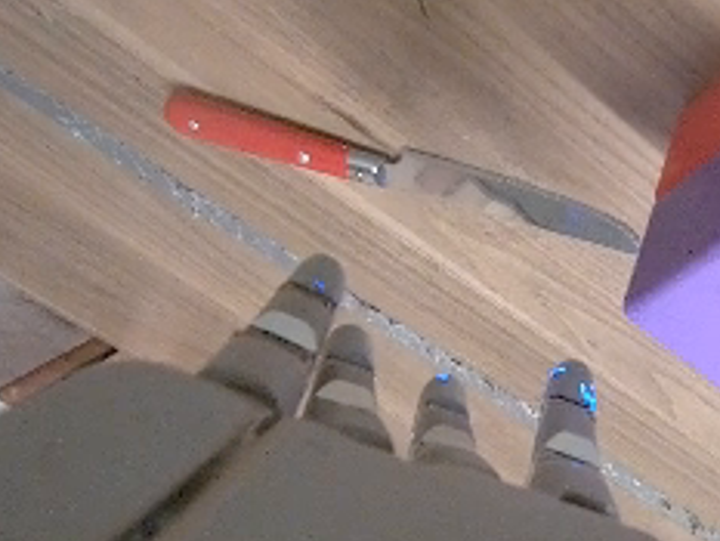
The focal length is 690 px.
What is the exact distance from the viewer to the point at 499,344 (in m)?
0.358

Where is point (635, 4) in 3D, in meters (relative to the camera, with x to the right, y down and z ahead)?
(0.082, -0.074, 0.196)

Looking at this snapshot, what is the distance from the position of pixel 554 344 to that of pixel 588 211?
9.3cm

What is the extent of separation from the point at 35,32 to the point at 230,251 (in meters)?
0.124

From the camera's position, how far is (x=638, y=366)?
12.29 inches

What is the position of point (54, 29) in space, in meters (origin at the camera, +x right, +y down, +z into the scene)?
(-0.121, -0.094, 0.352)

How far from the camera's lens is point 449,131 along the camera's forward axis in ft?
0.892

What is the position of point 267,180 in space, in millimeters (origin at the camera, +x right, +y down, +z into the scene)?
(-38, -38, 354)

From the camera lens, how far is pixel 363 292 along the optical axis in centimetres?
38.3

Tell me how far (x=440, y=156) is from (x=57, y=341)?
1.362ft

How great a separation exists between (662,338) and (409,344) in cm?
24.2

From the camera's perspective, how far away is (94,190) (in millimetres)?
440

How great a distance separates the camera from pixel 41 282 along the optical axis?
0.574 meters

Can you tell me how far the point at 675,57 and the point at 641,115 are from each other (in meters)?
0.025

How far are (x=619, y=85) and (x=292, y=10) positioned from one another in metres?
0.122

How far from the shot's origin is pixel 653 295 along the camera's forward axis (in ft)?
0.515

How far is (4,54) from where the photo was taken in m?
0.383

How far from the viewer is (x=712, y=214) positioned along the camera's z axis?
0.484ft
